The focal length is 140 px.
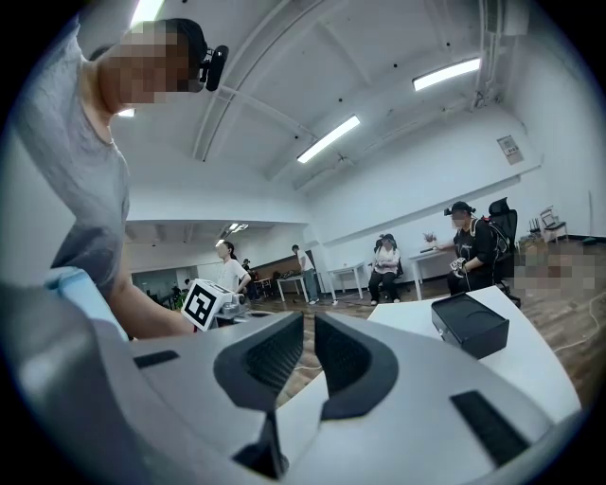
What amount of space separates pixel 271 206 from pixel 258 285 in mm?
3867

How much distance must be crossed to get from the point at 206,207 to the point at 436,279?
4408 mm

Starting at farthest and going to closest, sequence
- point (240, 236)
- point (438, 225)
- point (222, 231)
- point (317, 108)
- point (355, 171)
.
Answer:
point (240, 236), point (222, 231), point (355, 171), point (438, 225), point (317, 108)

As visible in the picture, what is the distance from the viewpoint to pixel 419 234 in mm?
2390

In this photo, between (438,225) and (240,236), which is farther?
(240,236)

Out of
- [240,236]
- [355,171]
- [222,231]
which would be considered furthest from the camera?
[240,236]

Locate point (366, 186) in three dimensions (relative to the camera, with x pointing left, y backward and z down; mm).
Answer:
(-1325, -2878, -1177)

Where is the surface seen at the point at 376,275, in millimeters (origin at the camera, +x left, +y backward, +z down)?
(-1235, -2335, 615)

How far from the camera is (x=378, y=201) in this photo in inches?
109.25

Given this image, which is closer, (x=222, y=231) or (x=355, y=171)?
(x=355, y=171)

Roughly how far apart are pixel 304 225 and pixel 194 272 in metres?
4.804

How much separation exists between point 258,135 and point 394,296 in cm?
356.1

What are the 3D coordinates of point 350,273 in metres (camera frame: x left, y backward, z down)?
(-1.138, -3.505, 0.842)

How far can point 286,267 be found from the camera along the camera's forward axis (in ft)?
16.741

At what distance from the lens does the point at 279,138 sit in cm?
230.0

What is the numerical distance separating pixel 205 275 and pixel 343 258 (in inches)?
204.19

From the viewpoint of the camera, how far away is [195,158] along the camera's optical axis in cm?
203.1

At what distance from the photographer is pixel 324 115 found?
1940 millimetres

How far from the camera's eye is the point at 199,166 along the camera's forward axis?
2.069 meters

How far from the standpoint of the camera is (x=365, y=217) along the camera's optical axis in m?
2.998

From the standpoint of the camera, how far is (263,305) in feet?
13.401

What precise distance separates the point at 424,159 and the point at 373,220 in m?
1.614

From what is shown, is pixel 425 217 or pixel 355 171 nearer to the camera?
pixel 425 217
